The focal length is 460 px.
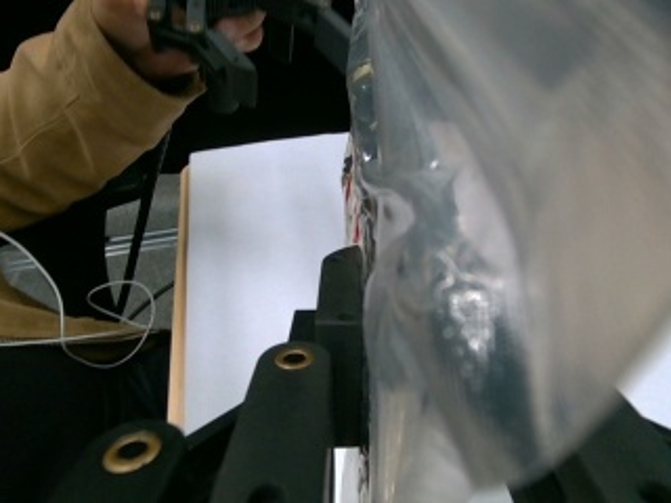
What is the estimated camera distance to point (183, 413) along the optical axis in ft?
1.141

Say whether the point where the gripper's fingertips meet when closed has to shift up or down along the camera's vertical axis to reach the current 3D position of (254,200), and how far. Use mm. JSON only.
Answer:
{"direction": "up", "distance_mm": 65}

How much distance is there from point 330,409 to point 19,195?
49.0 cm

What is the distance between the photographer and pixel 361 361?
3.15 inches

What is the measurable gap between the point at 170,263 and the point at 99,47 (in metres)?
1.117

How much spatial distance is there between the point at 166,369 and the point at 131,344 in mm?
56

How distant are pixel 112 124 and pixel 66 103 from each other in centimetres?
3.7

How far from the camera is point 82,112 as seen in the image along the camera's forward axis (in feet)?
1.244

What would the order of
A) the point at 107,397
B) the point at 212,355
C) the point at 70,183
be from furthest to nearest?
the point at 70,183 → the point at 107,397 → the point at 212,355

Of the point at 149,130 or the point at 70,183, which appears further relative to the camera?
the point at 70,183

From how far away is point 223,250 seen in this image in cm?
46.3

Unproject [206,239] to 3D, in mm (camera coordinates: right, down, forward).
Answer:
(-132, -12, 477)

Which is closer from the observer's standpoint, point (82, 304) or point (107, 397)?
point (107, 397)

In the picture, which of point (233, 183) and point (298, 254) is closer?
point (298, 254)

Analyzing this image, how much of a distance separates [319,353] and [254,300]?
1.146 ft

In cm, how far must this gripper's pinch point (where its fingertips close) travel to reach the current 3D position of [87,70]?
35.0

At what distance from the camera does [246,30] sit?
0.309 m

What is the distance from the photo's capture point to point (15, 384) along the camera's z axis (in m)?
0.358

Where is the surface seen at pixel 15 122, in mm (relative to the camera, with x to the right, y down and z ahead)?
(-271, -109, 397)

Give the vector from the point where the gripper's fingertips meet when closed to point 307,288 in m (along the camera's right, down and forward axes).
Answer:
(-0.039, 0.027, 0.310)

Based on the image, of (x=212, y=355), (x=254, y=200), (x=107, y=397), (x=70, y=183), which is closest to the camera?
(x=212, y=355)

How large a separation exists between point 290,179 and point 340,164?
0.065 meters

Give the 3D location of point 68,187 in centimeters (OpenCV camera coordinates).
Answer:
(-25.6, -6.1, 44.7)

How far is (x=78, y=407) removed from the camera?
37.4cm

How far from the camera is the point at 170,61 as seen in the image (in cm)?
34.8

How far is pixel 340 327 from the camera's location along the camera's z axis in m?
0.080

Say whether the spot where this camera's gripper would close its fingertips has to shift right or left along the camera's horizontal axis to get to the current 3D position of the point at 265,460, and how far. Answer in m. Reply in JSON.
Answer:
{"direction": "left", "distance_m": 0.022}
